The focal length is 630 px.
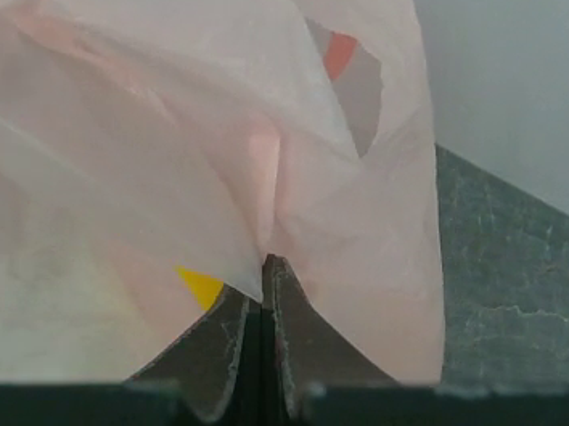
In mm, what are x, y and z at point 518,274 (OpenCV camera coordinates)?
(160, 41, 434)

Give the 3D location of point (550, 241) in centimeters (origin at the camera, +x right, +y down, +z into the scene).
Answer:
(18.6, 2.0, 44.4)

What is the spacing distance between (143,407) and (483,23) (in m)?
0.325

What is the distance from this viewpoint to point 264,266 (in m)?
0.136

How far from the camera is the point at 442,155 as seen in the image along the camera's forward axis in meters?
0.445

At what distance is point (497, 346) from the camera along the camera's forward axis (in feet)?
1.376

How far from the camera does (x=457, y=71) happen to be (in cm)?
36.5

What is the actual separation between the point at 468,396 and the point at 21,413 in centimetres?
2.4

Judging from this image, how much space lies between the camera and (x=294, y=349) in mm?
90

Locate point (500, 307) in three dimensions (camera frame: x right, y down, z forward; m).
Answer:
(0.145, 0.063, 0.426)

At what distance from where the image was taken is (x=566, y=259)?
44.3 centimetres

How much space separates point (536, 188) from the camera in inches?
17.36

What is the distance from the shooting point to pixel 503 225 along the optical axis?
440 mm

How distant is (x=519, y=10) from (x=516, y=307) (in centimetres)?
21.0

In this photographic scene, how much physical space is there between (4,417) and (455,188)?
1.406 feet

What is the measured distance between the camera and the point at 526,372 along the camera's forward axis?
41.9cm
